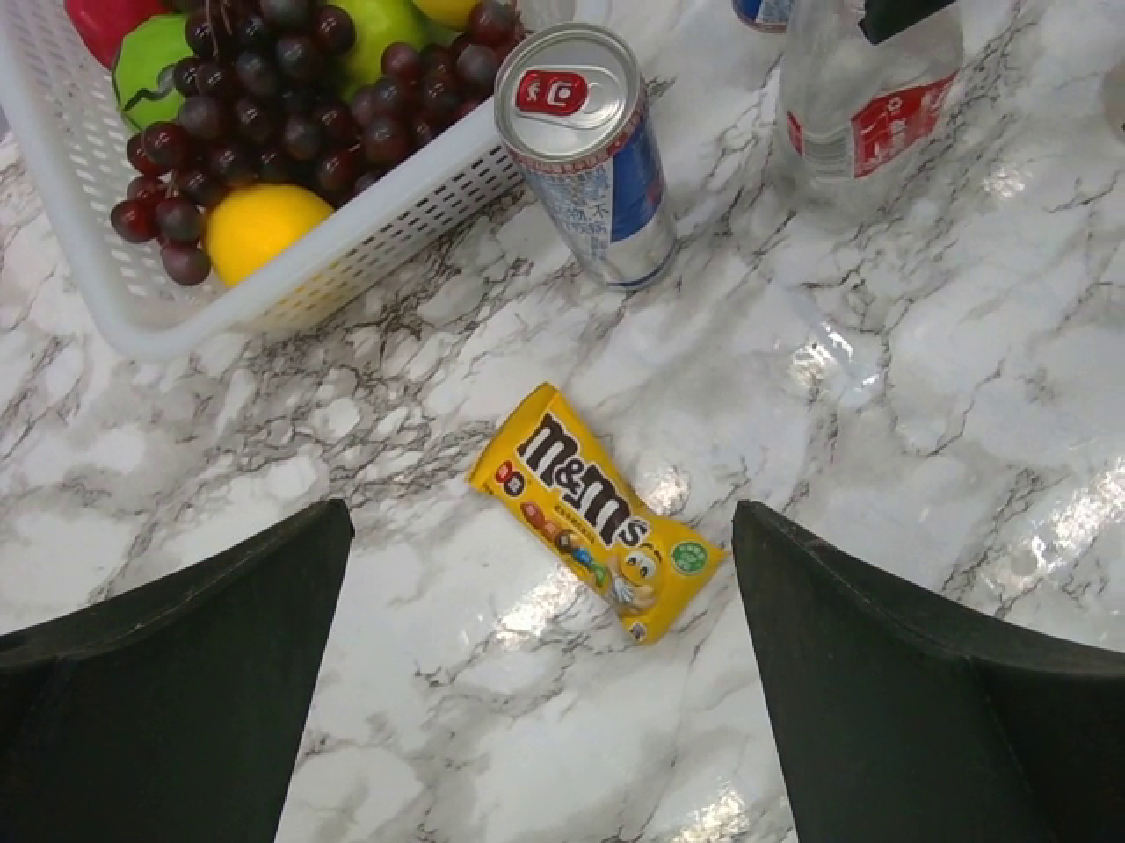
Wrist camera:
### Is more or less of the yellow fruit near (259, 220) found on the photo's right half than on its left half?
Less.

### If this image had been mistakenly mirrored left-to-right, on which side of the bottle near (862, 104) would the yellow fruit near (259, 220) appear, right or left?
Right.

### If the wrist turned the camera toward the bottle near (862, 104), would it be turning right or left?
Right.

